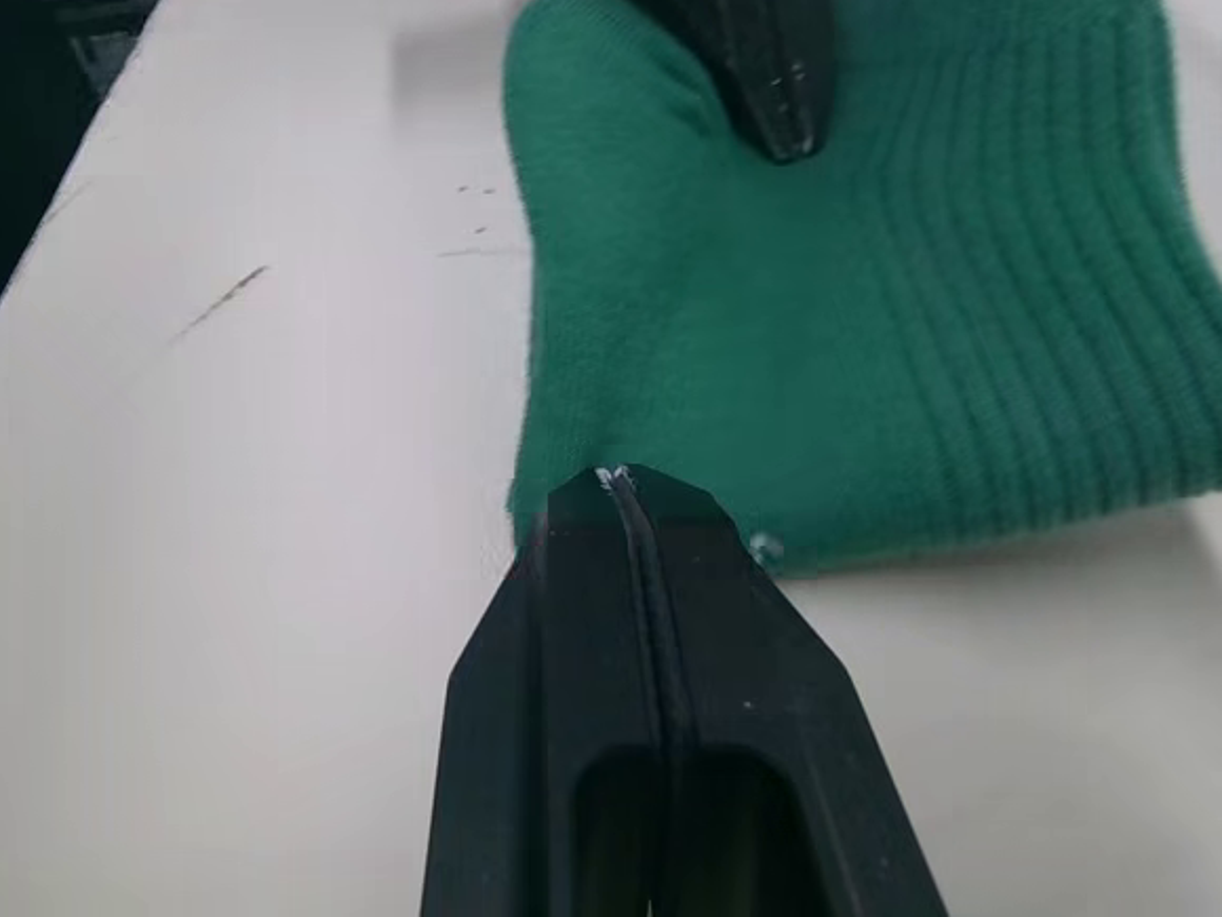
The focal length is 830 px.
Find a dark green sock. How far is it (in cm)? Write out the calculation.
Location: (938, 332)
Edges: (535, 278), (1185, 197)
Apparent size = √((1185 − 535)² + (278 − 197)²) = 655 px
Actual size ≈ 7.9 cm
Depth = focal length × actual size ÷ apparent size = 830 × 7.9 ÷ 655 = 10.0 cm
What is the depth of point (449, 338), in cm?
13.2
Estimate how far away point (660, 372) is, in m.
0.108
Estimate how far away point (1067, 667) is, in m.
0.092
